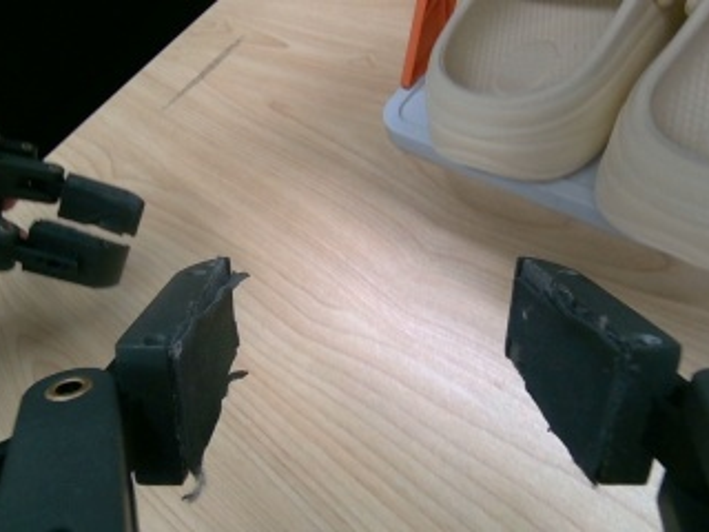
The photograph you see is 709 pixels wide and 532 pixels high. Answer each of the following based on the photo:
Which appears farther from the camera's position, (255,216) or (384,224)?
(255,216)

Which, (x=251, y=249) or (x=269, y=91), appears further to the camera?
(x=269, y=91)

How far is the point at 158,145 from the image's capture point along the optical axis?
350 millimetres

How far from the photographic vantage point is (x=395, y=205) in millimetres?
259

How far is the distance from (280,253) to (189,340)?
0.19 metres

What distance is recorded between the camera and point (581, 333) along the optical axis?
0.08m

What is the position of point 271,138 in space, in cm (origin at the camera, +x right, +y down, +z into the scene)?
(-5.5, -8.4, 31.7)

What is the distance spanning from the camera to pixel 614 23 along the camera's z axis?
0.625 ft

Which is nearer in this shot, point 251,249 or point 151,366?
point 151,366

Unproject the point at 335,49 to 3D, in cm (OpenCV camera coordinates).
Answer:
(-1.4, -15.6, 34.7)

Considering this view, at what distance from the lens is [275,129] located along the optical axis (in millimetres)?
320

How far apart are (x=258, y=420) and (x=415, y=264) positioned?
10.4cm

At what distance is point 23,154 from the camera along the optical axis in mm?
238

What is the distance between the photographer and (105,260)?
0.676ft

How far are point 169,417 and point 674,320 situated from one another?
196mm

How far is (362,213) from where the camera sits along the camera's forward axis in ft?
0.86

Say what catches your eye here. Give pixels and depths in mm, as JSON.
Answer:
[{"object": "beige clogs", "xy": [550, 89], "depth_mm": 186}, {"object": "grey shelf", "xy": [574, 198], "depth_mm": 219}]

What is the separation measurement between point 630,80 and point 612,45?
17mm
